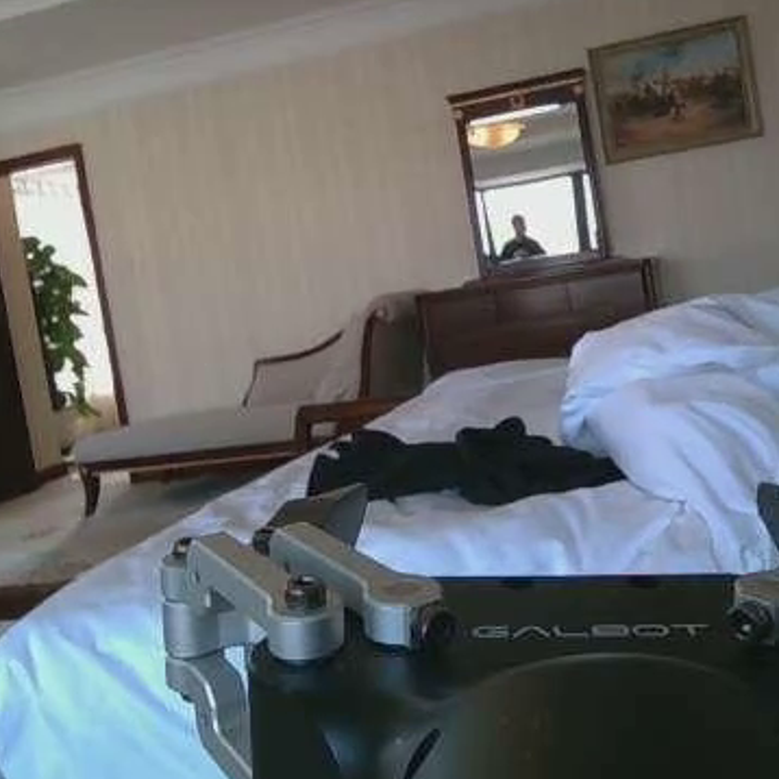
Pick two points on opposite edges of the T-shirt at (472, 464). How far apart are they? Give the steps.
True span ~ 41.6 cm
Edges: (310, 476), (597, 455)
Span in the image = sqrt((597 - 310)**2 + (476 - 455)**2) = 288 px
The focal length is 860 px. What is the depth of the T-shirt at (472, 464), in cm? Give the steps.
Distance from the camera = focal length * true span / span in the image = 860 * 41.6 / 288 = 124.2 cm
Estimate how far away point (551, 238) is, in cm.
448.7
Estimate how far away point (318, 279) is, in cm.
481.8
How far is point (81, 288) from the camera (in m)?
5.323
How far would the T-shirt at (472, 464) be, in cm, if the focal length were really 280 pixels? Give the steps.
Distance from the camera = focal length * true span / span in the image = 280 * 41.6 / 288 = 40.4 cm
